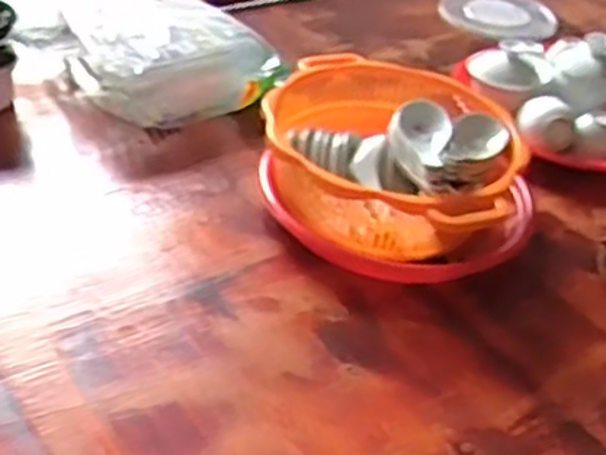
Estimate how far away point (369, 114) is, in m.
0.715
